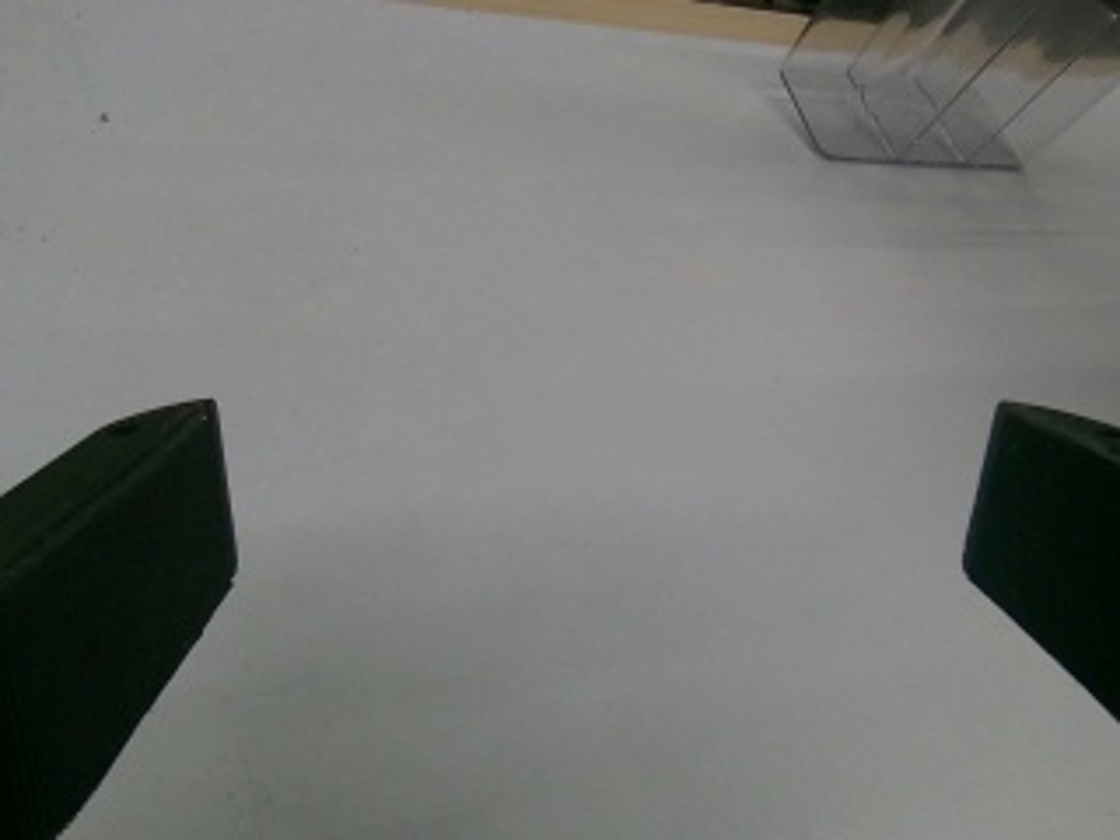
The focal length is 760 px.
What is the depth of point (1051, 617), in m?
0.084
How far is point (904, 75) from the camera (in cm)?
32.0
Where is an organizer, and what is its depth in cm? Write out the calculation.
Position in the image: (971, 82)
Edges: (782, 84), (1114, 84)
Size in the image = 1114 − 782 = 332 px
Real size ≈ 15.0 cm
Distance from the camera = focal length × real size / size in the image = 760 × 15.0 / 332 = 34.3 cm
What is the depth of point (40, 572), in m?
0.061
